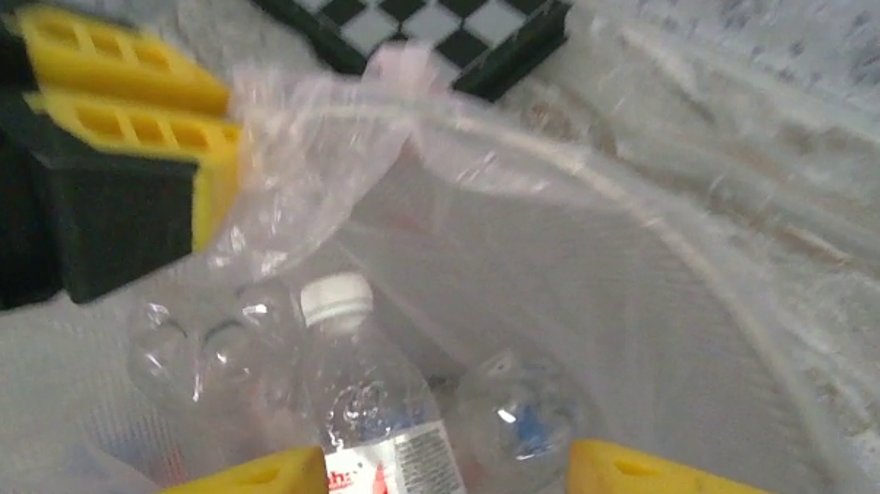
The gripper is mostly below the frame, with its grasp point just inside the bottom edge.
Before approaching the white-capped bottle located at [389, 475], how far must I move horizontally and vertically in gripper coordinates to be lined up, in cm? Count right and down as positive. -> [-2.0, 9.5]
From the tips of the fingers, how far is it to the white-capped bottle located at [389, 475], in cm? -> 13.2
